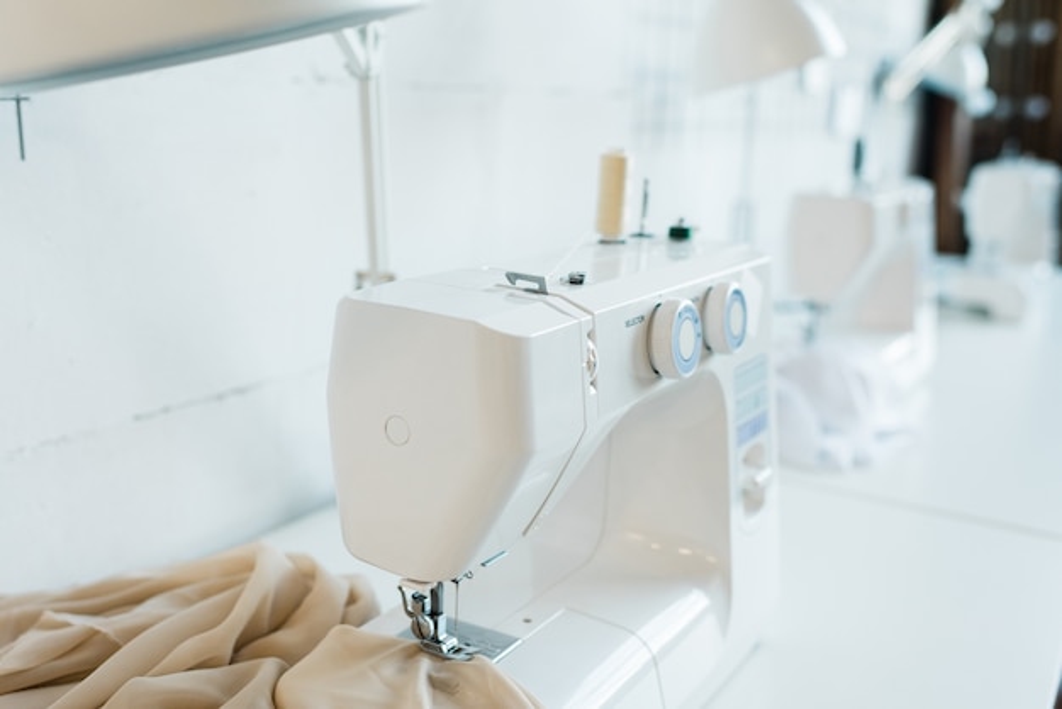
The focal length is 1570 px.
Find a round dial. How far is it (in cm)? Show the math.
Location: (676, 338)
Edge pixels: (674, 377), (677, 299)
Apparent size = √((677 − 674)² + (377 − 299)²) = 78 px
Actual size ≈ 4.6 cm
Depth = focal length × actual size ÷ apparent size = 1570 × 4.6 ÷ 78 = 92.6 cm
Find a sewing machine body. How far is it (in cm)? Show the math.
Location: (570, 463)
Edge pixels: (377, 287), (757, 636)
Apparent size = √((757 − 377)² + (636 − 287)²) = 516 px
Actual size ≈ 30.3 cm
Depth = focal length × actual size ÷ apparent size = 1570 × 30.3 ÷ 516 = 92.2 cm
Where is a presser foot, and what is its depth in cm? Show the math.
Location: (438, 628)
Edge pixels: (399, 591), (501, 657)
Apparent size = √((501 − 399)² + (657 − 591)²) = 121 px
Actual size ≈ 6.9 cm
Depth = focal length × actual size ÷ apparent size = 1570 × 6.9 ÷ 121 = 89.5 cm
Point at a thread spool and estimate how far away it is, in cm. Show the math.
Location: (611, 195)
Edge pixels: (609, 240), (614, 150)
Apparent size = √((614 − 609)² + (240 − 150)²) = 90 px
Actual size ≈ 6.0 cm
Depth = focal length × actual size ÷ apparent size = 1570 × 6.0 ÷ 90 = 104.7 cm
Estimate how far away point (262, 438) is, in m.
1.22
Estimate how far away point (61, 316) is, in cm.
105.0
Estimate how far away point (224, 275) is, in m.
1.16
